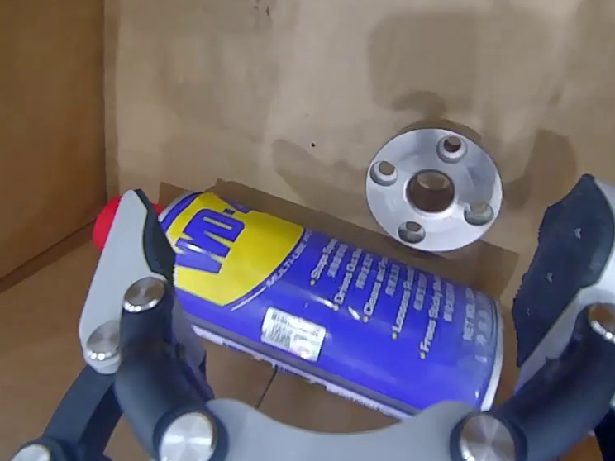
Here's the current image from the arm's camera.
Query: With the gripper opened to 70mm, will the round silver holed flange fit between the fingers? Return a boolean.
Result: True
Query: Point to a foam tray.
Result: No foam tray in view, so I can't say.
